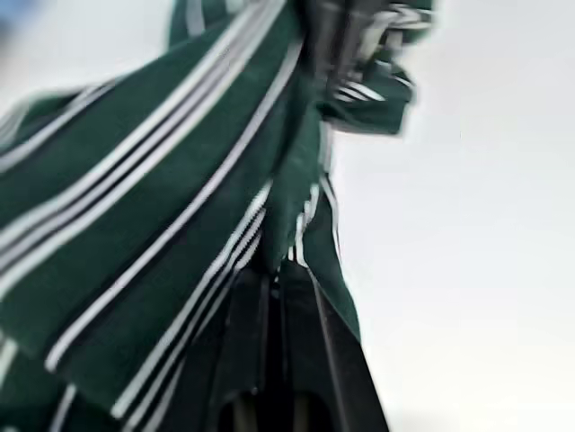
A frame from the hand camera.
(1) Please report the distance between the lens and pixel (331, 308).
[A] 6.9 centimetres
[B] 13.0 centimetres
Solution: A
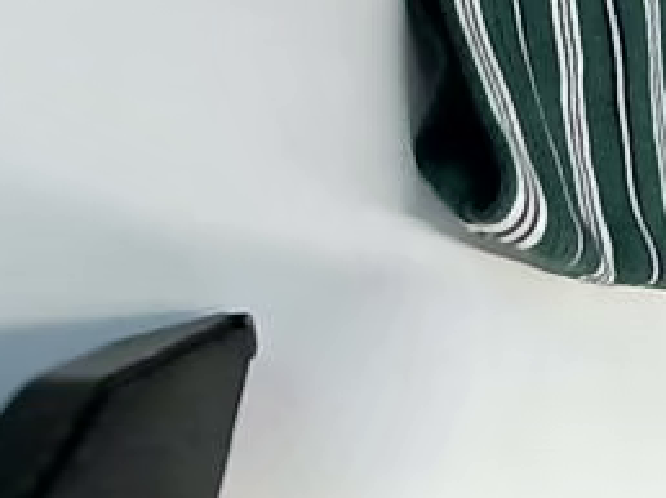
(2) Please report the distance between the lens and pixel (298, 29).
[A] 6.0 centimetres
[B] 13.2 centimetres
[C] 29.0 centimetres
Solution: B
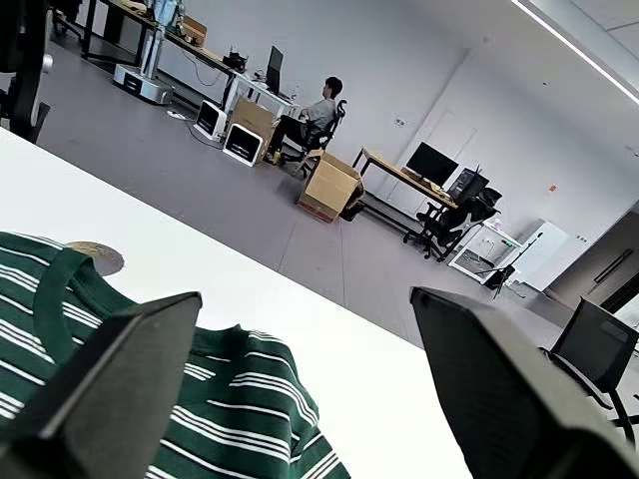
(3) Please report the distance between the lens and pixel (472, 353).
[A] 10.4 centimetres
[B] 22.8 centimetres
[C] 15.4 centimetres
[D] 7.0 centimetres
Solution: D
